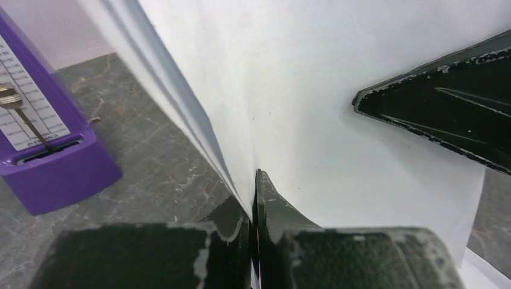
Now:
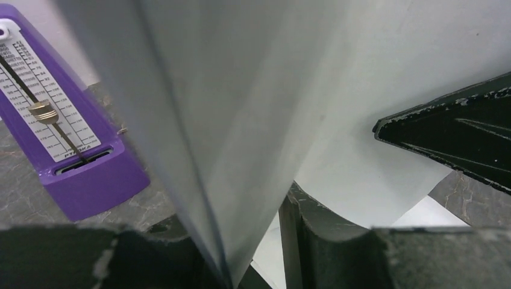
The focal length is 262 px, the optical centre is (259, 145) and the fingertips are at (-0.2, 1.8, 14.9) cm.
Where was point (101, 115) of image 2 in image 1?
[71, 101]
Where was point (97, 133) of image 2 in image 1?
[66, 121]
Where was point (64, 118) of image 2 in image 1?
[28, 103]
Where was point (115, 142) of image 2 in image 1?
[86, 132]
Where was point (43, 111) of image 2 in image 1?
[5, 95]
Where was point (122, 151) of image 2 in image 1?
[93, 141]
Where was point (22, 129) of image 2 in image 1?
out of view
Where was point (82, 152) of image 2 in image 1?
[49, 141]
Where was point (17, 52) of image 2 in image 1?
out of view
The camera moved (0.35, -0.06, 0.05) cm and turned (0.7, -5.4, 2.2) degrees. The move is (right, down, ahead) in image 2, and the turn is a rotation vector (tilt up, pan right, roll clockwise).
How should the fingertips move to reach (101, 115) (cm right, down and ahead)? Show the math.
Same point in image 1: (71, 101)
Lens distortion: small
Without the rotation = (71, 101) rotated by (-0.7, 5.4, -2.2) degrees = (105, 113)
Parallax in x = 105 − 101 = 4 px, too small to triangulate
Estimated depth ≈ 26.6 cm
Right of the camera ≈ -16.3 cm
Down from the camera ≈ -3.1 cm
Offset = (right, down, depth) − fingertips = (-16.3, -3.1, 26.6) − (-0.2, 1.8, 14.9) = (-16.1, -4.9, 11.7) cm
Between the fingers? no
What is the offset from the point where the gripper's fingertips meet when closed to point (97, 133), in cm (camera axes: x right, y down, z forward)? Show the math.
Same point in image 1: (66, 121)
Lens distortion: small
Without the rotation = (66, 121) rotated by (-0.7, 5.4, -2.2) degrees = (101, 132)
Parallax in x = 101 − 97 = 4 px, too small to triangulate
Estimated depth ≈ 26.4 cm
Right of the camera ≈ -16.6 cm
Down from the camera ≈ -1.3 cm
Offset = (right, down, depth) − fingertips = (-16.6, -1.3, 26.4) − (-0.2, 1.8, 14.9) = (-16.4, -3.1, 11.5) cm
Between the fingers? no
